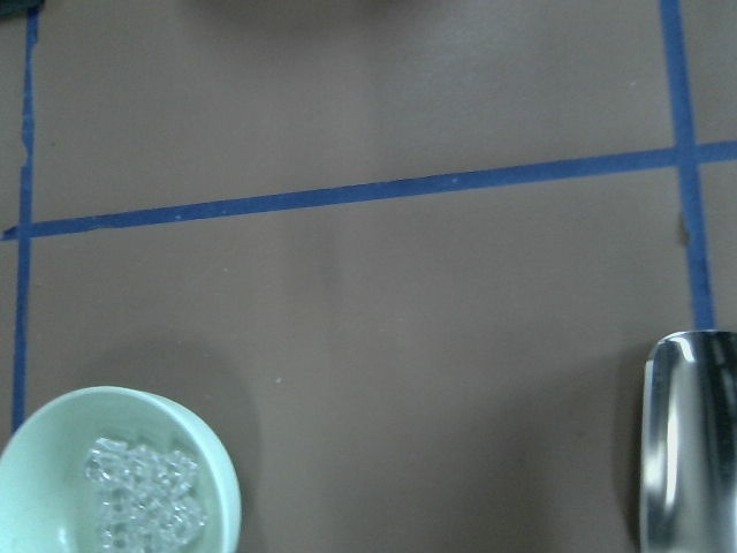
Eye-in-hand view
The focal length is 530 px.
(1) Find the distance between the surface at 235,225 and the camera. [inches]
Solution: 12.7 inches
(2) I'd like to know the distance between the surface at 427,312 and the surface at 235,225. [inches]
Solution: 5.0 inches
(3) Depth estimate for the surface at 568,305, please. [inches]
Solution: 11.0 inches
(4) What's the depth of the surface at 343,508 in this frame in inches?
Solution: 11.6 inches
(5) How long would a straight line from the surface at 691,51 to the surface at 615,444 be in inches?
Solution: 8.2 inches
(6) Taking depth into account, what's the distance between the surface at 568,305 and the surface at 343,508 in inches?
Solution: 6.5 inches
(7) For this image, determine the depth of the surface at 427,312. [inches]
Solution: 11.6 inches
